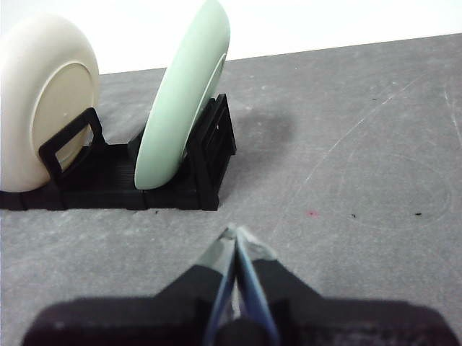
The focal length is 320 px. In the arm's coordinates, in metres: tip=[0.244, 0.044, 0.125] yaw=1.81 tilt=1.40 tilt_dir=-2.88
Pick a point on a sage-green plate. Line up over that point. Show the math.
Sage-green plate: at (191, 77)
Going straight down, the gripper lands: below the image
Error right in the image ~ -0.030 m
Error up in the image ~ 0.146 m
Image right, in the arm's axes = (cos(yaw), sin(yaw)) = (cos(1.81), sin(1.81)) = (-0.237, 0.972)
Image up, in the arm's axes = (-sin(yaw), cos(yaw)) = (-0.972, -0.237)
Move = error right * image right + error up * image up = -0.030 * (-0.237, 0.972) + 0.146 * (-0.972, -0.237) = (-0.135, -0.064) m
Target = tip + move = (0.244, 0.044) + (-0.135, -0.064) = (0.109, -0.020) m
Distance to move = sqrt((-0.135)**2 + (-0.064)**2) = 0.149 m
Lined up already (within 0.02 m)? 0.149 >= 0.02, so no
